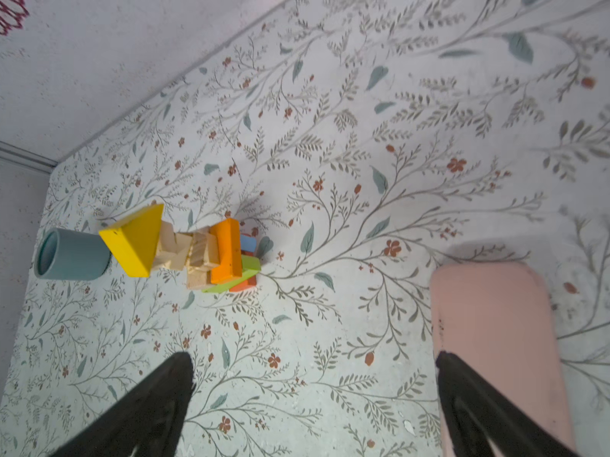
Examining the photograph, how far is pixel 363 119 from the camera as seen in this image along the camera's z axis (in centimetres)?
27.9

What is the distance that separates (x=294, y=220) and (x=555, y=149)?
240 mm

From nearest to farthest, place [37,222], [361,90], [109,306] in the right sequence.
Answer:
[361,90], [109,306], [37,222]

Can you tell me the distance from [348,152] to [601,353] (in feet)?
0.801

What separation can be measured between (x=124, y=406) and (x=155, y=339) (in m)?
0.351

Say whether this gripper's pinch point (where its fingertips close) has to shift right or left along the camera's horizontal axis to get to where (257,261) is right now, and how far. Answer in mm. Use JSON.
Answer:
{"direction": "left", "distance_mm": 55}

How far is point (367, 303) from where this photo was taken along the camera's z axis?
0.238m

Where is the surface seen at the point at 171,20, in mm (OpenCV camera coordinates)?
(-231, -339, 446)

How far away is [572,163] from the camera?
18.4 cm

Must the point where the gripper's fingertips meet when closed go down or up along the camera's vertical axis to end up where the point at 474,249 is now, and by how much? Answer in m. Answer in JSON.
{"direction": "up", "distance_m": 0.032}

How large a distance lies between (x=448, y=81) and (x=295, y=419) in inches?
13.46

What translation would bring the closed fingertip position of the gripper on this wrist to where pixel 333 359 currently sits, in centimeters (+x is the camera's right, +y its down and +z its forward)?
(2.4, 6.7, 14.7)

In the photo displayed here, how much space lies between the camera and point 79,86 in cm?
54.1

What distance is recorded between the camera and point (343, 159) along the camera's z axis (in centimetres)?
28.2

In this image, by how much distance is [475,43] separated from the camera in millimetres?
237

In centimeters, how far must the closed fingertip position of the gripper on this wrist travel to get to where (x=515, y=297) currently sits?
15.0

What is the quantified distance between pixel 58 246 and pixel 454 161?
1.789ft

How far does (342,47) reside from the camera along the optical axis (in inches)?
12.41

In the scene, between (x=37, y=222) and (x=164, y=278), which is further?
(x=37, y=222)

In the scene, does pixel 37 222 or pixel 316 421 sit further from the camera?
pixel 37 222

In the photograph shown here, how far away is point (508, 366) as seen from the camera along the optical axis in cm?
15.6

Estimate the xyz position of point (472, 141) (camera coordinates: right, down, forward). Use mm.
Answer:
(151, -73, 221)

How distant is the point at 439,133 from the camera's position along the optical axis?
0.237 metres

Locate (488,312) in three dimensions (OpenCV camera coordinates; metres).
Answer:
(0.123, 0.052, 0.167)

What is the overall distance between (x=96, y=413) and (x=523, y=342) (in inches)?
21.05

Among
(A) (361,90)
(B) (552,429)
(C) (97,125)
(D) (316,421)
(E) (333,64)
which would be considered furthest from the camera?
(C) (97,125)

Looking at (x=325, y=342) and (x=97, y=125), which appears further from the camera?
(x=97, y=125)
